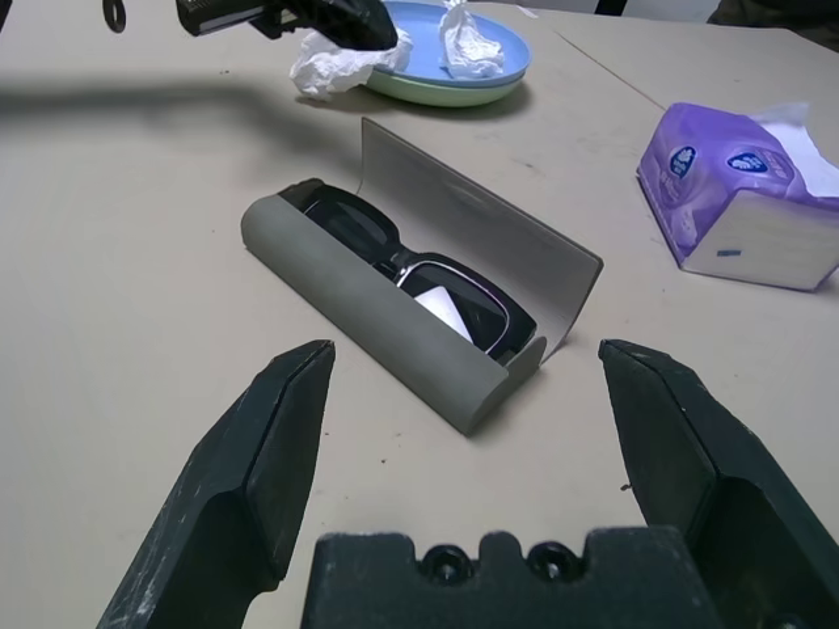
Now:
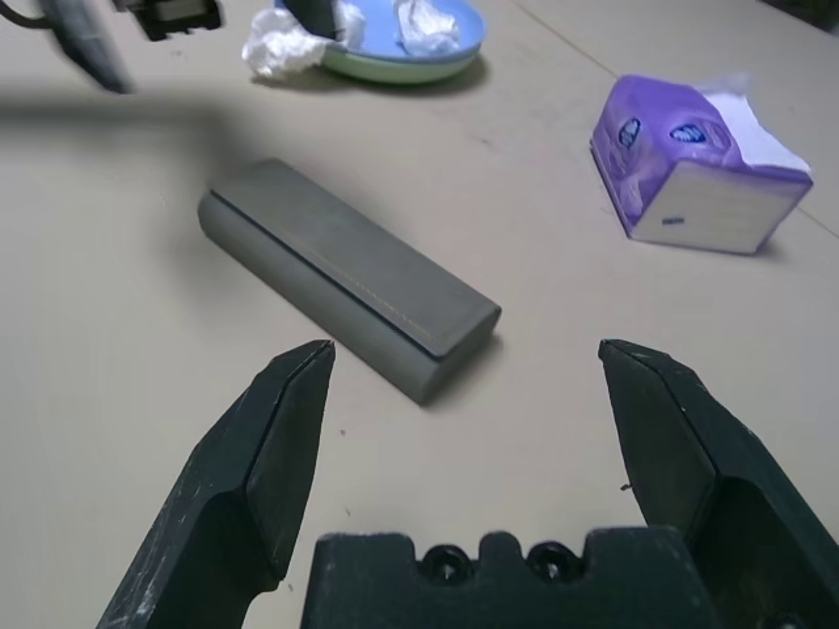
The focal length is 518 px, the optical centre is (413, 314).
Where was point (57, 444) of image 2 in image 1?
[86, 457]
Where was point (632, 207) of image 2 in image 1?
[685, 237]
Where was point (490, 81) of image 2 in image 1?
[534, 107]
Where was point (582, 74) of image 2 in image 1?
[627, 103]
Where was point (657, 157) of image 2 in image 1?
[714, 186]
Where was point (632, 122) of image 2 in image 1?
[686, 150]
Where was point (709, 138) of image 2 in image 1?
[771, 167]
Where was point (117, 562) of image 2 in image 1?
hidden
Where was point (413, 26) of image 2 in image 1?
[459, 52]
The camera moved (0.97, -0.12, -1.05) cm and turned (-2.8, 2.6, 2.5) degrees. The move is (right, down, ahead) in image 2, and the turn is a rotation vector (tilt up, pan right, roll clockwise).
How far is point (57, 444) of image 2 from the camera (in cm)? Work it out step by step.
In image 1: (86, 457)
Lens distortion: small
Corrected for the turn = (86, 457) rotated by (2.8, -2.6, -2.5) degrees = (63, 449)
Disparity in x = 63 - 57 = 6 px, too small to triangulate
Depth ≈ 18.1 cm
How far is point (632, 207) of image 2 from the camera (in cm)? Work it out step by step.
In image 1: (685, 237)
Lens distortion: small
Corrected for the turn = (685, 237) rotated by (2.8, -2.6, -2.5) degrees = (654, 202)
Disparity in x = 654 - 632 = 22 px
Pixels from centre = 654 - 413 = 241 px
Depth = (focal length * move right - pixels from centre * move ahead) / disparity = (518 * 0.97 - 241 * (-1.05)) / 22 = (502.46 - (-253.05)) / 22 = 755.51 / 22 = 34.3 cm
